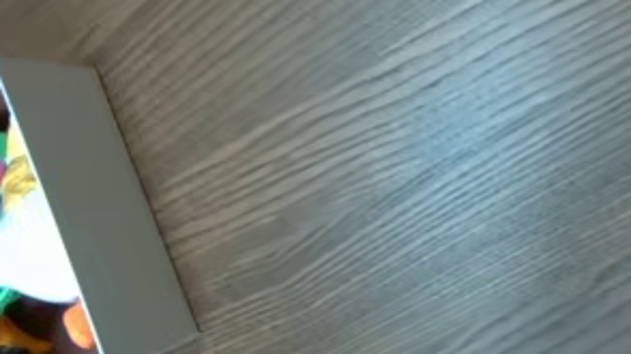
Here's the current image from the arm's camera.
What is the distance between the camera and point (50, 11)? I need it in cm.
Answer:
~48.7 cm
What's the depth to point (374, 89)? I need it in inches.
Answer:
~16.1 in
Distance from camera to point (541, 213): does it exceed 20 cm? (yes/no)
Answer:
Yes
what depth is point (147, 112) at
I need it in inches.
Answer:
~18.3 in
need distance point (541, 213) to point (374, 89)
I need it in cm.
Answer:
~11.9 cm
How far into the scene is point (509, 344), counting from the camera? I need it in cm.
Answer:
~39.0 cm
